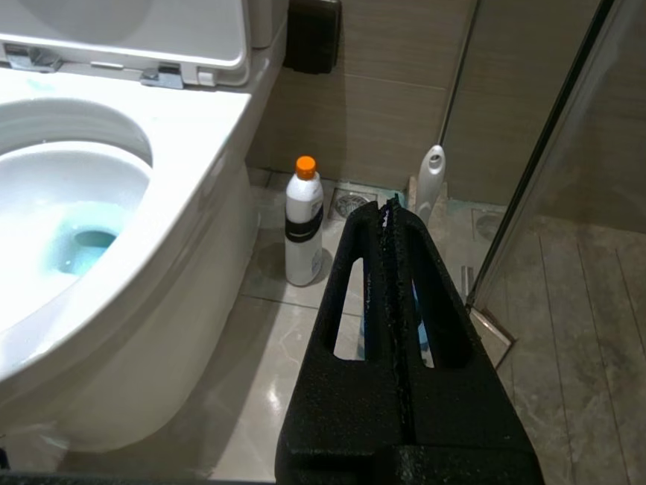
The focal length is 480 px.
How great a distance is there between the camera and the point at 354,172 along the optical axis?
1.069m

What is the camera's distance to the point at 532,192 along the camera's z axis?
0.376 m

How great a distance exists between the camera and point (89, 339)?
413 mm

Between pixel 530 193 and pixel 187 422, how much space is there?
600mm

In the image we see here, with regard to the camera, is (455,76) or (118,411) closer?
(118,411)

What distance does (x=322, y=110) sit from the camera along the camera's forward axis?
969 mm

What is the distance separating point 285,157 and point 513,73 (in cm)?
50.0

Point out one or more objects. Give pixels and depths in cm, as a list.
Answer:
- brush handle (431, 176): 50.8 cm
- orange cap (306, 168): 73.7 cm
- bowl (191, 160): 53.3 cm

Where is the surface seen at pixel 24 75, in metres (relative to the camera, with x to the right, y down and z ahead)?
(-0.381, -0.214, 0.619)

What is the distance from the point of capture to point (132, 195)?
63.8cm

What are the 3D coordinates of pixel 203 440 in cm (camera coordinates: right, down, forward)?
(-17.8, 29.3, 71.4)

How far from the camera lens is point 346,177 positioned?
1.081m

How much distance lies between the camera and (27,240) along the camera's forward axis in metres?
0.638

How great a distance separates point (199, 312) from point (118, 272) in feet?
0.997

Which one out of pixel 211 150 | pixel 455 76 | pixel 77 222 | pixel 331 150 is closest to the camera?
pixel 211 150

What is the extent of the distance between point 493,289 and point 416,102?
0.557 m

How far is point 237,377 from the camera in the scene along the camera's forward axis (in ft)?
2.562

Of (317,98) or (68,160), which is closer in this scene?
(68,160)
